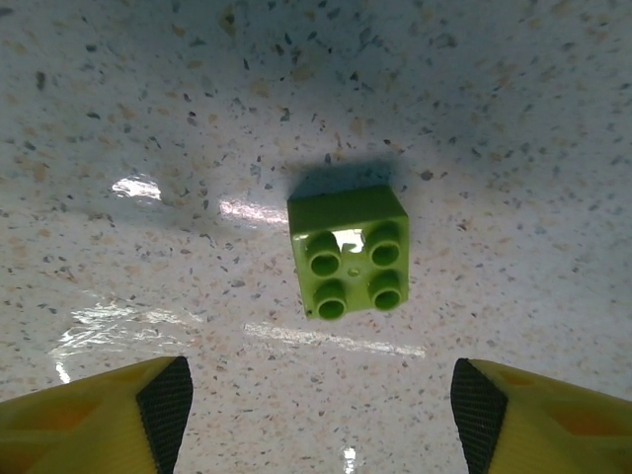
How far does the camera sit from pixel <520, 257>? 5.4 inches
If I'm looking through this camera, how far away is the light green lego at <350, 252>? 4.1 inches
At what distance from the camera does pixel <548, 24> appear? 3.8 inches
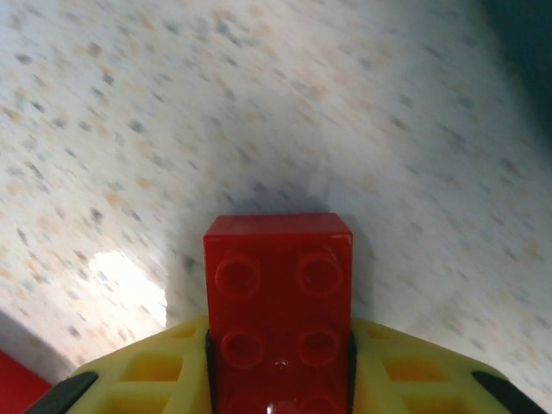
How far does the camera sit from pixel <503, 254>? 3.8 inches
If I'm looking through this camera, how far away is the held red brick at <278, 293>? 2.9 inches
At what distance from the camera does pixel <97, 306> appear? 3.7 inches
